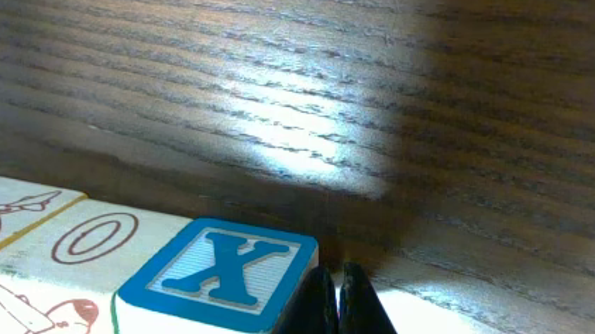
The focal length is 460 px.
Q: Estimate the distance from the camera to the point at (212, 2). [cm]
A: around 8.8 cm
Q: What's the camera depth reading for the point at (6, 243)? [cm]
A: around 10.2 cm
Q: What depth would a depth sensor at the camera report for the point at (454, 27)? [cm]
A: around 7.5 cm
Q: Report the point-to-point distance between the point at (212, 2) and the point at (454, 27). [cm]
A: around 4.6 cm
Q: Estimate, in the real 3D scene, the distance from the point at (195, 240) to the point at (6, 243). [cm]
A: around 4.0 cm
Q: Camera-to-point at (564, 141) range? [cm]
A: around 7.6 cm
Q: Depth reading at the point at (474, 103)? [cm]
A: around 7.9 cm
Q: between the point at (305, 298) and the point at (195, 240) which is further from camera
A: the point at (195, 240)
